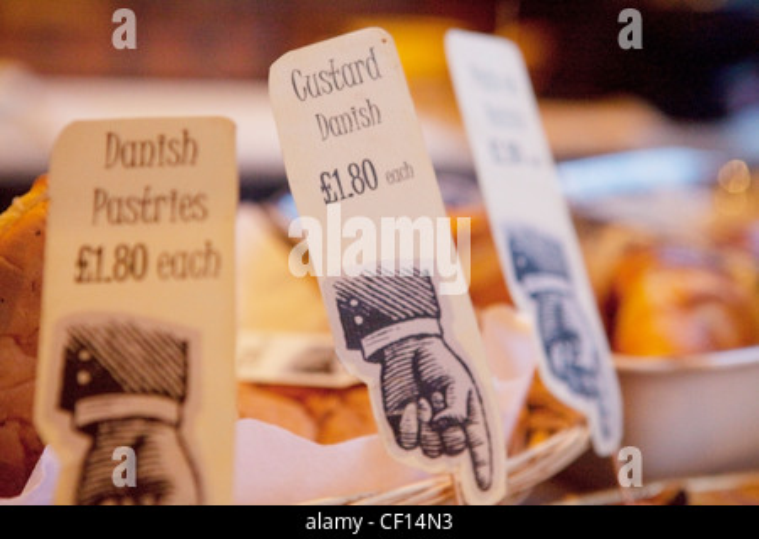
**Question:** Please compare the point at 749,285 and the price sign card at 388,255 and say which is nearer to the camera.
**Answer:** The price sign card at 388,255

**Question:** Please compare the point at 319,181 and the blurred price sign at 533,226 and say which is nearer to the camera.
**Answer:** The point at 319,181

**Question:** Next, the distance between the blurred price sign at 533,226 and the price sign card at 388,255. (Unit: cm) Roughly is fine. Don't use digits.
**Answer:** Seven centimetres

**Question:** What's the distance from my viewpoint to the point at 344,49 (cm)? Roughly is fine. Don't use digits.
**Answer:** Thirty-four centimetres

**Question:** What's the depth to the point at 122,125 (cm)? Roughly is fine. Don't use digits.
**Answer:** Thirty-three centimetres

